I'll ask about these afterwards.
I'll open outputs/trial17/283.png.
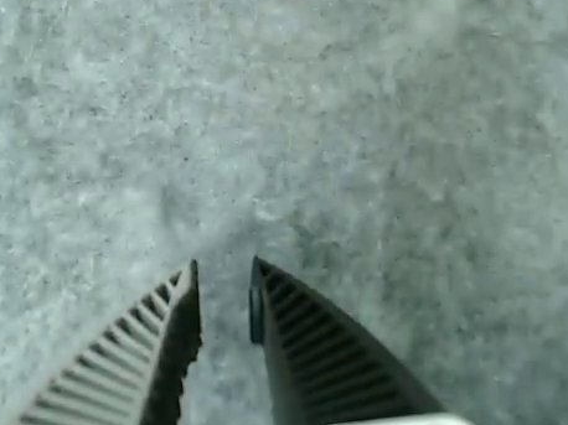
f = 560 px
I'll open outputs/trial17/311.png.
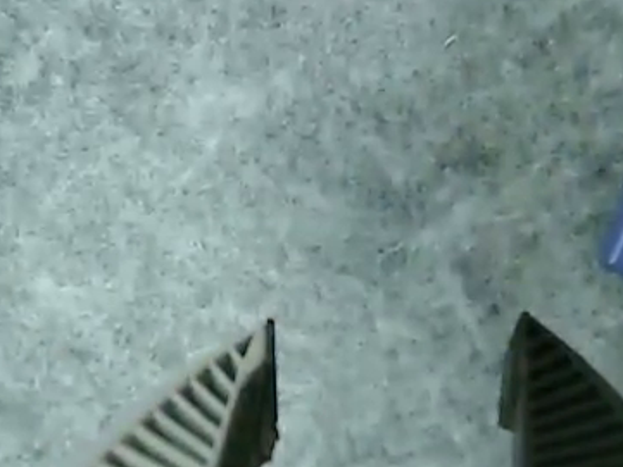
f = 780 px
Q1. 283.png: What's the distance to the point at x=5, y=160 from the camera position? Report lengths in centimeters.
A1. 15 centimeters

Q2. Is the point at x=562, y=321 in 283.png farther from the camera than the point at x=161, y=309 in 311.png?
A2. no

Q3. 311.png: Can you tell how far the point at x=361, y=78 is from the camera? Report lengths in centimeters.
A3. 17 centimeters

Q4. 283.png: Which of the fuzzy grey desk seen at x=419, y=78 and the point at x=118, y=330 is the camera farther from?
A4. the fuzzy grey desk seen at x=419, y=78

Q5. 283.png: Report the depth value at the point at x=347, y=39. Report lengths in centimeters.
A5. 16 centimeters

